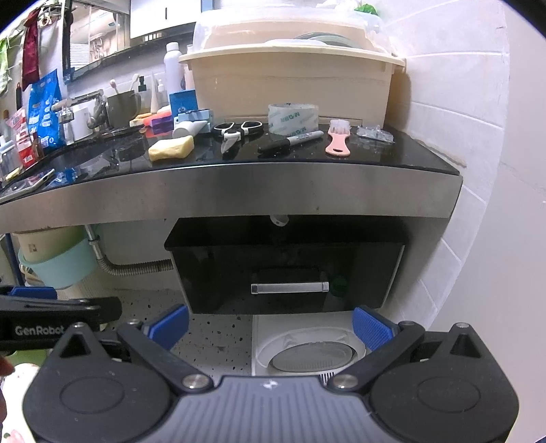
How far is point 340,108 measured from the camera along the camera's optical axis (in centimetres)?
41.1

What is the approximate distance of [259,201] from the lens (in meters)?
0.301

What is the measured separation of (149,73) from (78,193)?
552mm

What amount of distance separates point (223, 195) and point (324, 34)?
347 mm

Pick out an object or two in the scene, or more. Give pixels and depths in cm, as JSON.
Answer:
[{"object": "drawer", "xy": [290, 274], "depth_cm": 45.8}]

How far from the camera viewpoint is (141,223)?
2.885 ft

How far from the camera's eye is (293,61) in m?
0.349

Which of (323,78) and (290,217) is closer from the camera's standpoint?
(323,78)

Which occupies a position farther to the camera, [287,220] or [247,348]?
[247,348]

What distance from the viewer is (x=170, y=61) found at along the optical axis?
1.705 ft

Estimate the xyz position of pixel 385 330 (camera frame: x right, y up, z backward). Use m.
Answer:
(0.046, -0.034, -0.093)

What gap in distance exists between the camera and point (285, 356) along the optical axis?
0.596m

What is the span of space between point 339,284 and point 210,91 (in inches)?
17.42

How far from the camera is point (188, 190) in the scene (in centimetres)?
28.9

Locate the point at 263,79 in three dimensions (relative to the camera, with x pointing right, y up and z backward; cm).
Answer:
(-1.7, 29.6, -37.9)

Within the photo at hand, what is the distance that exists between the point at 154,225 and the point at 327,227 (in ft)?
2.260

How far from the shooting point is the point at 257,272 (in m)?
0.461

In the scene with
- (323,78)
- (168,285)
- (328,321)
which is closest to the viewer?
(323,78)
